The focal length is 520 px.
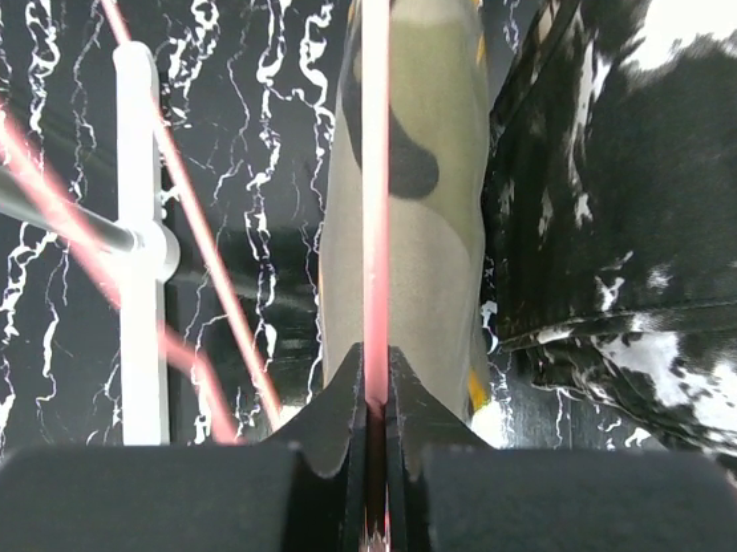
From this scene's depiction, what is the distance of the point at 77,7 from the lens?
510 millimetres

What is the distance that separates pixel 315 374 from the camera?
0.426 m

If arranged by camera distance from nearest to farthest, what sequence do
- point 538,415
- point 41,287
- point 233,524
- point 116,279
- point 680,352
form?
point 233,524
point 680,352
point 538,415
point 116,279
point 41,287

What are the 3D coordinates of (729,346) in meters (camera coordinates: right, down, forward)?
(0.118, 0.023, 0.163)

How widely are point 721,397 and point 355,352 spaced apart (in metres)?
0.128

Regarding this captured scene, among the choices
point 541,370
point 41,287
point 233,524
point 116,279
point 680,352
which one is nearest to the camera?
point 233,524

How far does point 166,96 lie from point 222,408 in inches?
11.28

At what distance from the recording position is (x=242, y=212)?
45.7cm

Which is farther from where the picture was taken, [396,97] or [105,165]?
[105,165]

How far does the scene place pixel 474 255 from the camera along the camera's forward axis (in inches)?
7.48

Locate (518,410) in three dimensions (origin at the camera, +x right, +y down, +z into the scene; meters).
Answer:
(0.119, 0.107, 0.403)

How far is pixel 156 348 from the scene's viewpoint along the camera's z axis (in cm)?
42.5

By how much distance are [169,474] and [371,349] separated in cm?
8.4

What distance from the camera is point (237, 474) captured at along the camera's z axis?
0.033 m

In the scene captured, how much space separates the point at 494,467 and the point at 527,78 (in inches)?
10.87

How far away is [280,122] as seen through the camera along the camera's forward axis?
18.39 inches

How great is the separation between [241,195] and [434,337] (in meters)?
0.331

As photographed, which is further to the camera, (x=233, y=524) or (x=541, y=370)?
(x=541, y=370)

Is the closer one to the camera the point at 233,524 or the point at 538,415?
the point at 233,524

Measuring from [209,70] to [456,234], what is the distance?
0.390m

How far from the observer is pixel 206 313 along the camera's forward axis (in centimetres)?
44.6

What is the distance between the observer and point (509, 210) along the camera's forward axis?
0.313 meters

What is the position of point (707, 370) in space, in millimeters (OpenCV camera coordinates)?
(115, 32, 169)
